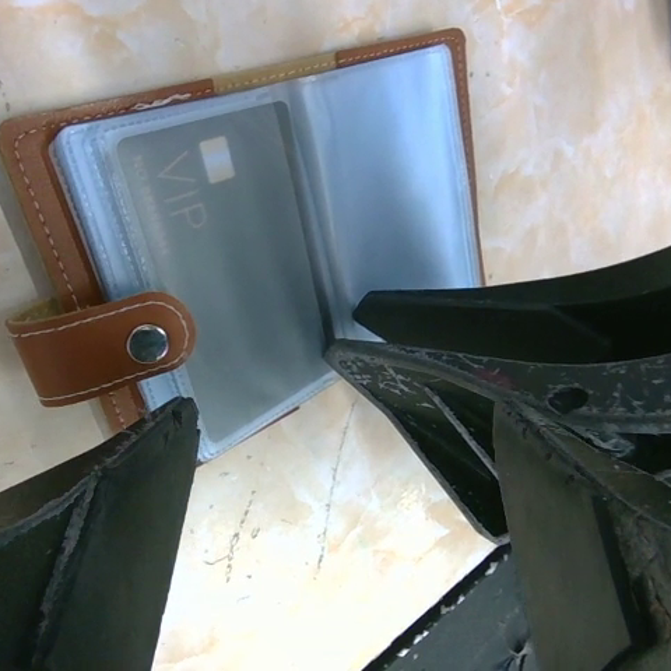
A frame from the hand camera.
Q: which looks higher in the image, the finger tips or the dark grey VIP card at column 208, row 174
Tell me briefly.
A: In the image, the dark grey VIP card at column 208, row 174 appears higher than the finger tips.
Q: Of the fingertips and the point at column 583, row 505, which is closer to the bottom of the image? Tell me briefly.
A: The point at column 583, row 505 is closer to the bottom edge than the fingertips.
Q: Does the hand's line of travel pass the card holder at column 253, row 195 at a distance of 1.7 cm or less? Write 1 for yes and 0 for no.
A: 0
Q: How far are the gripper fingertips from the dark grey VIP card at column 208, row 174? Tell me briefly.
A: About 7.1 cm from the dark grey VIP card.
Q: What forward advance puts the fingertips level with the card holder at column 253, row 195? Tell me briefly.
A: 5.7 cm forward.
